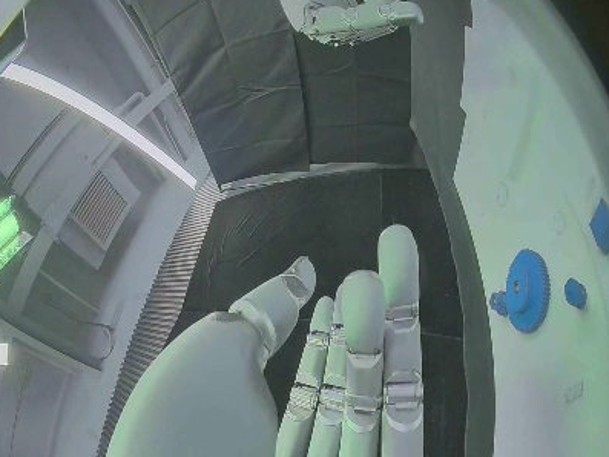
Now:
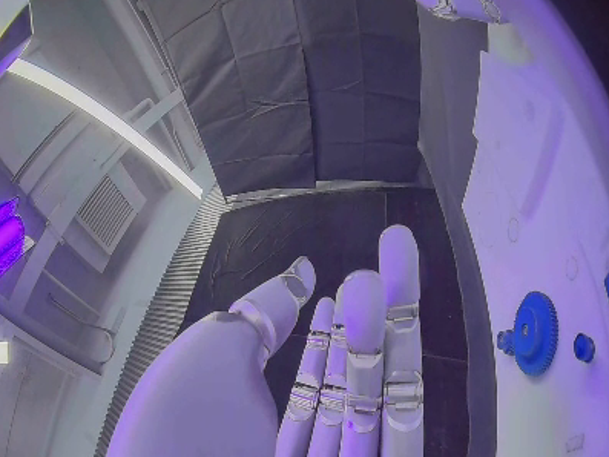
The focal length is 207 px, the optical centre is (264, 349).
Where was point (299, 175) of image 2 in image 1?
[293, 159]
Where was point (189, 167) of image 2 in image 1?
[182, 158]
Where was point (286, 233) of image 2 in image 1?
[281, 218]
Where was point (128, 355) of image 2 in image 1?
[127, 348]
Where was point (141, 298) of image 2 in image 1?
[139, 291]
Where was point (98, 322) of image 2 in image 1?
[97, 319]
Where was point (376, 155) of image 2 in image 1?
[370, 137]
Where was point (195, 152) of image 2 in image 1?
[188, 142]
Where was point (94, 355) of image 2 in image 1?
[94, 351]
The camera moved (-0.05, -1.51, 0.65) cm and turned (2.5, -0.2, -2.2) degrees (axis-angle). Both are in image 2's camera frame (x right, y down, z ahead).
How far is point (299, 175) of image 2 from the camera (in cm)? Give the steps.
In image 1: (293, 159)
Lens distortion: too large to triangulate
Depth ≈ 100.7 cm
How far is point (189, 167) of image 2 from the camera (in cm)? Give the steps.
In image 1: (182, 158)
Lens distortion: too large to triangulate
Depth ≈ 196.4 cm
